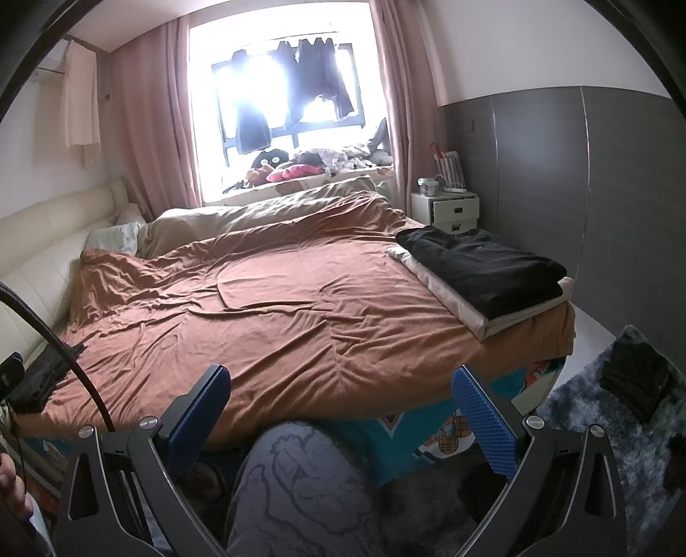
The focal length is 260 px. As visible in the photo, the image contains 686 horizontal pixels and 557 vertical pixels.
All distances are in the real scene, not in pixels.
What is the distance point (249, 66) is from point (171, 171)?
97.2cm

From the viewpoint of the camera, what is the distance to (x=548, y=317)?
1.176 ft

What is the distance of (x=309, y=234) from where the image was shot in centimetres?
93.6

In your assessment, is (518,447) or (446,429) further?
(446,429)

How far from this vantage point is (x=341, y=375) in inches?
13.11

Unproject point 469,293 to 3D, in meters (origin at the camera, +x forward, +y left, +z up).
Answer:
(0.352, -0.177, -0.003)

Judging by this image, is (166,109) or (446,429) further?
(166,109)

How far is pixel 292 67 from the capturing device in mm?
1491

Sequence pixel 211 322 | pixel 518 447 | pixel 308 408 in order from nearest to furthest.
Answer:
1. pixel 518 447
2. pixel 308 408
3. pixel 211 322

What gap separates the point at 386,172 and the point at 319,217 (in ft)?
3.247

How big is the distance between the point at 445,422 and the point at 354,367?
181 mm

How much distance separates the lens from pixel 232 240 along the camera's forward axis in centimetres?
90.0

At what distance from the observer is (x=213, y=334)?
451 mm

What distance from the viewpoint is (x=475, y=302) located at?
1.112 ft

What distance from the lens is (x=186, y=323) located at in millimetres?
498

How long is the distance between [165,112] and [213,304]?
1515 millimetres

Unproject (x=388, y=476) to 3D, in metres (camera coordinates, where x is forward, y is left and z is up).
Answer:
(0.380, -0.077, -0.313)
